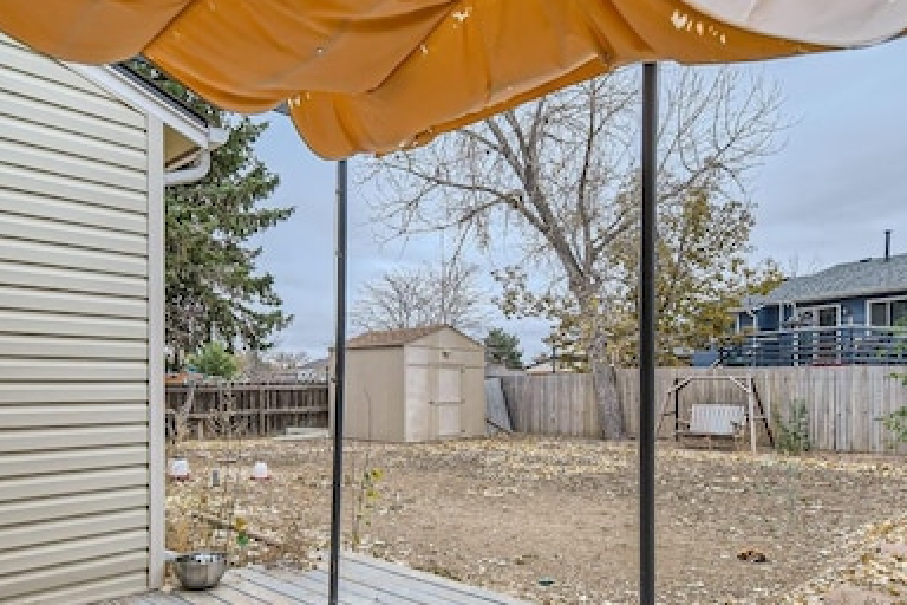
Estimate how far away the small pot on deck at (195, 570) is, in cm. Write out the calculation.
Edge pixels: (171, 566), (227, 566)
Real span: about 26.4 cm
Span in the image = 227 - 171 = 56 px
Focal length: about 680 px
Depth = focal length * real span / span in the image = 680 * 26.4 / 56 = 320.6 cm
